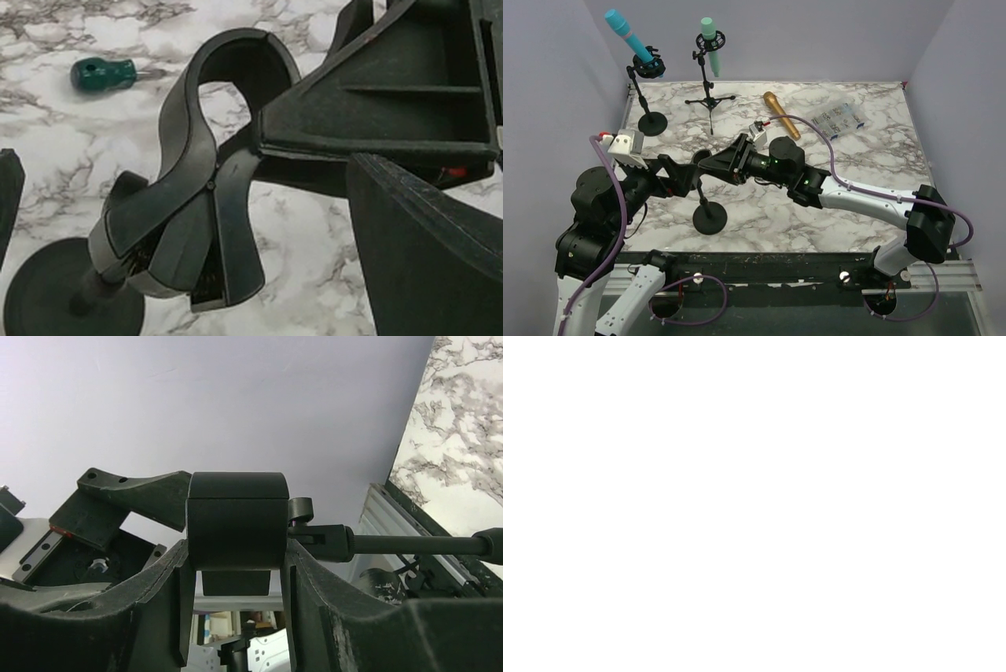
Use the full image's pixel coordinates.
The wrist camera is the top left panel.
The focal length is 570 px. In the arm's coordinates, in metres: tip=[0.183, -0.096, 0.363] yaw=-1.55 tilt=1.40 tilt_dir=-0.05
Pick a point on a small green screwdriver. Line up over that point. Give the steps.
Small green screwdriver: at (100, 72)
Where the gripper would land: (159, 202)
Gap right in the picture: about 0.011 m, ignoring height (the point only appears left of the landing spot because of the viewpoint)
Gap up in the picture: about 0.217 m
Picture right, in the arm's axes = (cos(yaw), sin(yaw)) = (cos(-1.55), sin(-1.55)) = (0.021, -1.000)
Picture up, in the arm's axes = (-sin(yaw), cos(yaw)) = (1.000, 0.021)
Move = gap right * picture right + gap up * picture up = 0.011 * (0.021, -1.000) + 0.217 * (1.000, 0.021) = (0.217, -0.006) m
Goal = tip + move = (0.183, -0.096) + (0.217, -0.006) = (0.400, -0.102) m
Length of the move = sqrt(0.217^2 + (-0.006)^2) = 0.217 m
Already lined up (within 0.02 m)? 0.217 >= 0.02, so no
